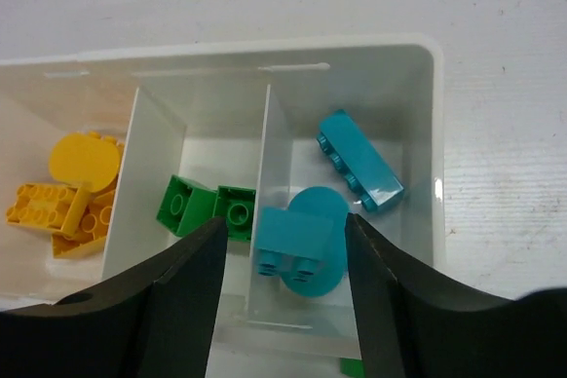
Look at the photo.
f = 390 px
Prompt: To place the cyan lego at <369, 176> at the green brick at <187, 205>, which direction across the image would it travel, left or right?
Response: Left.

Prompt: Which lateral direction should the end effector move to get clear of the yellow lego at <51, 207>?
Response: Right.

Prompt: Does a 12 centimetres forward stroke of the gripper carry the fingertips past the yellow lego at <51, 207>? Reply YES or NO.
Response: YES.

